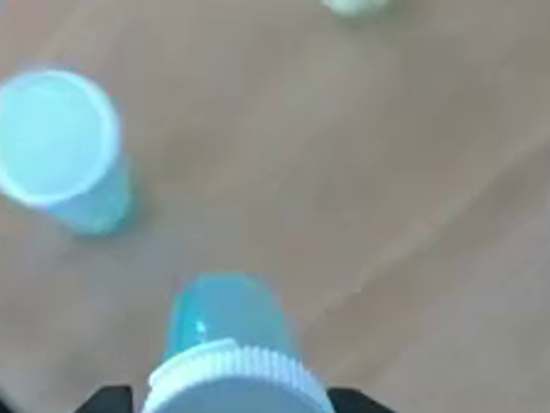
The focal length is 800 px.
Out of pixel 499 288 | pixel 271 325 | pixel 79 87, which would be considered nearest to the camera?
pixel 271 325

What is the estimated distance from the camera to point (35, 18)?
219 mm

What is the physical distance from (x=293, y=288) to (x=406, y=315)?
2.9 centimetres

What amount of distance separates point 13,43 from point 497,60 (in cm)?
12.9

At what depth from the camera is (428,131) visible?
216 millimetres

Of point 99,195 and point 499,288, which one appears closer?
point 99,195

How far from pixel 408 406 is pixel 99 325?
82mm

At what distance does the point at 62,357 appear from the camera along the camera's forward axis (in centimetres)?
20.4

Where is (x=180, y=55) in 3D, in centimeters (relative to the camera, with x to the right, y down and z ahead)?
(-2.6, -4.0, 21.9)

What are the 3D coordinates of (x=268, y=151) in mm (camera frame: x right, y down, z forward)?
(-2, -14, 215)

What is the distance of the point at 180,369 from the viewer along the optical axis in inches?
3.58

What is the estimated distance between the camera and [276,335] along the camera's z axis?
0.358ft

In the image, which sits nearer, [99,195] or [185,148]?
[99,195]

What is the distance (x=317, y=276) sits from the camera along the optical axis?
0.209 meters

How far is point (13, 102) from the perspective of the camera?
15.0 centimetres

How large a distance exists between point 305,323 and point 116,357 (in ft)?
0.165

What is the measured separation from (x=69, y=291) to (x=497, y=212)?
11.2 centimetres

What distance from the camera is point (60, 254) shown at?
0.208 metres

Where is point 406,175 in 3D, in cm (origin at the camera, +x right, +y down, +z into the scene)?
(3.3, -0.7, 21.3)

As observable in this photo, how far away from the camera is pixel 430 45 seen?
0.221 m

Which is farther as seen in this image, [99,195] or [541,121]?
[541,121]

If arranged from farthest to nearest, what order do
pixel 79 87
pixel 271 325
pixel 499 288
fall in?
pixel 499 288 → pixel 79 87 → pixel 271 325

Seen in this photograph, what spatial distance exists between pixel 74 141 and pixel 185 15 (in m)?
0.081
